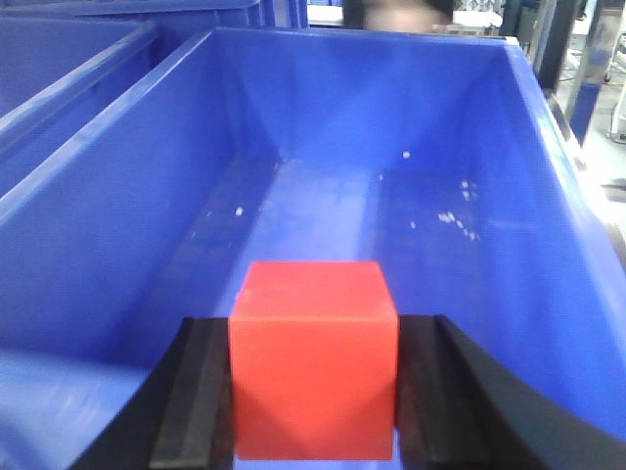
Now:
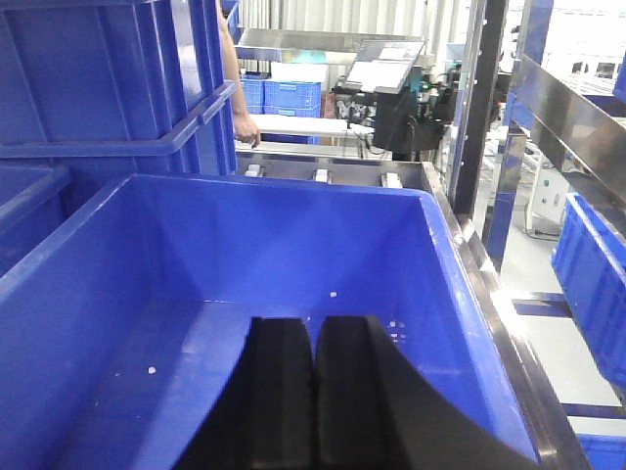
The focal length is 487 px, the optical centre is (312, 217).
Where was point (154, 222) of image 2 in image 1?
[235, 79]
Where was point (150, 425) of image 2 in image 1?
[240, 253]
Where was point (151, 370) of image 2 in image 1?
[238, 212]
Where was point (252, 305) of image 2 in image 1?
[328, 164]
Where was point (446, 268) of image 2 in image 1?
[531, 104]
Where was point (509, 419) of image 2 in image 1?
[586, 216]
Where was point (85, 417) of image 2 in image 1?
[185, 244]
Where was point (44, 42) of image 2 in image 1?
out of view
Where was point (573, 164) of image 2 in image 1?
out of view
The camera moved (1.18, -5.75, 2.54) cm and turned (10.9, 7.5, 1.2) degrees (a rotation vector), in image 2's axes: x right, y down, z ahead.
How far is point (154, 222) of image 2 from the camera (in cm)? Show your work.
Match in image 1: (235, 79)
Lens distortion: small
With the camera's turn undone = (235, 79) rotated by (-10.9, -7.5, -1.2) degrees = (170, 175)
Disparity in y = 175 − 222 = -47 px
Pixels from centre = 175 − 217 = -42 px
Depth = (focal length × move down − pixels from centre × move ahead) / disparity = (487 × (-5.75) − (-42) × 2.54) / (-47) = (-2800.25 − (-106.68)) / (-47) = -2693.57 / (-47) = 57.3 cm
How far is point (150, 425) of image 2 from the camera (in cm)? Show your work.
Match in image 1: (240, 253)
Lens distortion: small
With the camera's turn undone = (240, 253) rotated by (-10.9, -7.5, -1.2) degrees = (171, 354)
Disparity in y = 354 − 425 = -71 px
Pixels from centre = 354 − 217 = 137 px
Depth = (focal length × move down − pixels from centre × move ahead) / disparity = (487 × (-5.75) − 137 × 2.54) / (-71) = (-2800.25 − 347.98) / (-71) = -3148.23 / (-71) = 44.3 cm
